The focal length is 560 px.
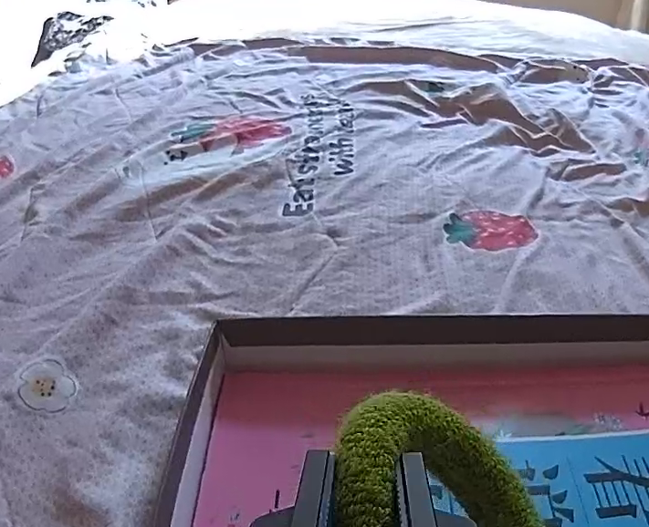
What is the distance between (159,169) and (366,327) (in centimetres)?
27.7

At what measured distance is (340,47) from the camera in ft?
2.610

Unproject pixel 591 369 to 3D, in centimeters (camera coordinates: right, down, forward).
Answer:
(14.5, 5.6, 27.8)

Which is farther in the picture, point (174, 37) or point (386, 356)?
point (174, 37)

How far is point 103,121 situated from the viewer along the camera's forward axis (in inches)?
22.41

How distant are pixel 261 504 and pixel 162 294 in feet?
0.526

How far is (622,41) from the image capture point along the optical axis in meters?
1.081

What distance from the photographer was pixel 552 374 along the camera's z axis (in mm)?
277

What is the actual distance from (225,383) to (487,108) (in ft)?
1.519

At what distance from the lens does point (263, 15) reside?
3.529ft

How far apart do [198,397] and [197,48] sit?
717 millimetres

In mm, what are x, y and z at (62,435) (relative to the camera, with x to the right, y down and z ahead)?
(-129, 80, 244)

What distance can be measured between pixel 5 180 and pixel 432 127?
16.68 inches

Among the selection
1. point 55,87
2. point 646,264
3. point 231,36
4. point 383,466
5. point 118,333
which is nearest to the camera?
point 383,466

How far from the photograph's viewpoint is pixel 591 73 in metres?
0.766

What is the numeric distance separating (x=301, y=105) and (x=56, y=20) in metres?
0.837

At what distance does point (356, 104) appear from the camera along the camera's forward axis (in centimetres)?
60.7

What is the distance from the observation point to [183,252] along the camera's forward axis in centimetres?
37.4

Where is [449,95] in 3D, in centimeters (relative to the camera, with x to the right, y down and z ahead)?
(14.3, -20.0, 63.2)

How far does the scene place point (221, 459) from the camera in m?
0.240

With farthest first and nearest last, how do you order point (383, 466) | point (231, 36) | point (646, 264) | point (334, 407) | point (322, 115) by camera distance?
point (231, 36) → point (322, 115) → point (646, 264) → point (334, 407) → point (383, 466)

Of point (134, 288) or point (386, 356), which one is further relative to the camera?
point (134, 288)
